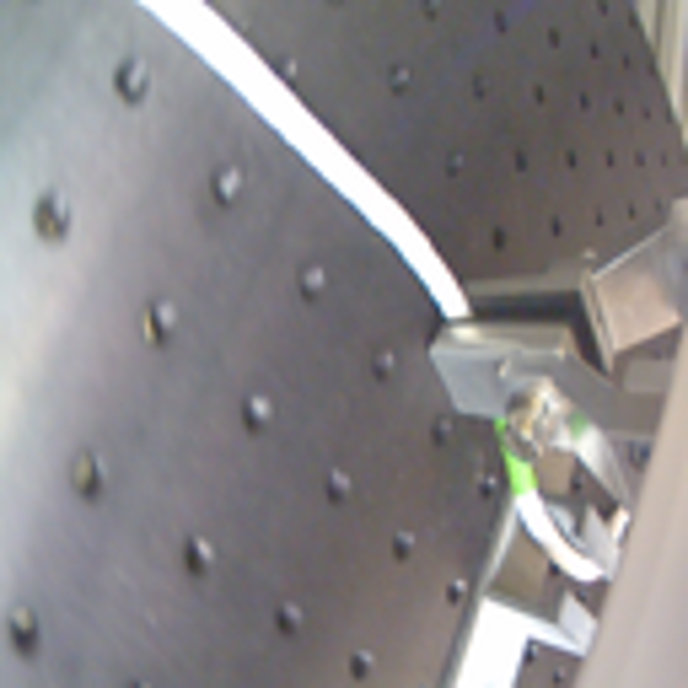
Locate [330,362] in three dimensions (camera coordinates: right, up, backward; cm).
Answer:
(-0.2, -0.3, -12.3)

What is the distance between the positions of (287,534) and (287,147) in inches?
2.42

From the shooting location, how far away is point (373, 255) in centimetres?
13.1

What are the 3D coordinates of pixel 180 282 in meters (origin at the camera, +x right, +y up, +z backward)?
(-0.030, 0.008, -0.102)

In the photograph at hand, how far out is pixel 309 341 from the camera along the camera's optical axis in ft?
0.393

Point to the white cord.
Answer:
(325, 163)

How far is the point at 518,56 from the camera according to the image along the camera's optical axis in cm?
17.2

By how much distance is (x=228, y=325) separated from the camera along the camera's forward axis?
108mm

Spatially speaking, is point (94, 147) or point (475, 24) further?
point (475, 24)

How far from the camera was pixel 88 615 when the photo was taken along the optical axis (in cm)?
9.0

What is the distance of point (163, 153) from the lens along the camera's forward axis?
100 millimetres

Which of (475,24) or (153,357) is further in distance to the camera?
(475,24)

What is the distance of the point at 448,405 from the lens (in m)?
0.146

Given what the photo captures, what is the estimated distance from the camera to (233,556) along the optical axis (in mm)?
108

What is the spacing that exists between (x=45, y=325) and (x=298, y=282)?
2.05 inches

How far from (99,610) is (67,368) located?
0.033 meters

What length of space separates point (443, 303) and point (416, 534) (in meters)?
0.044
